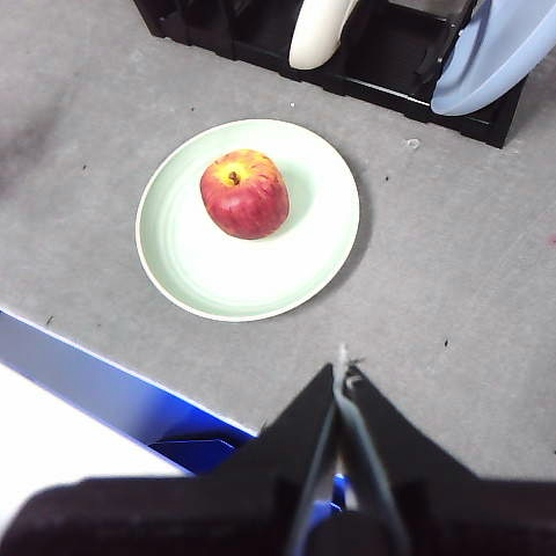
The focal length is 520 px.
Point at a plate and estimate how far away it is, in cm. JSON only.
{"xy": [222, 277], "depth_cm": 46.3}
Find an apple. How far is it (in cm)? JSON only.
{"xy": [243, 188], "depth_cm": 41.8}
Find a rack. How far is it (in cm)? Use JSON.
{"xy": [393, 52], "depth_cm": 53.4}
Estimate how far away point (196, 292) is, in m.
0.454
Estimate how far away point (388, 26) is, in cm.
54.6
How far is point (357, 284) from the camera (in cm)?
45.6
